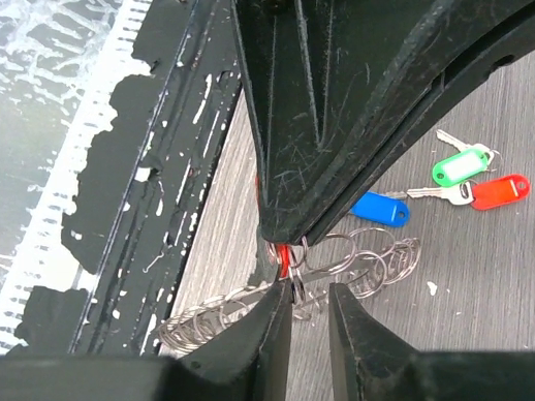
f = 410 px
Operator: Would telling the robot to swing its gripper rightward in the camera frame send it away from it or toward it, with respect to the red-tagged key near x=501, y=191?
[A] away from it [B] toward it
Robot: B
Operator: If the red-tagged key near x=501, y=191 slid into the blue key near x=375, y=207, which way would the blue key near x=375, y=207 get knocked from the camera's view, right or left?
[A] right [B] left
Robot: B
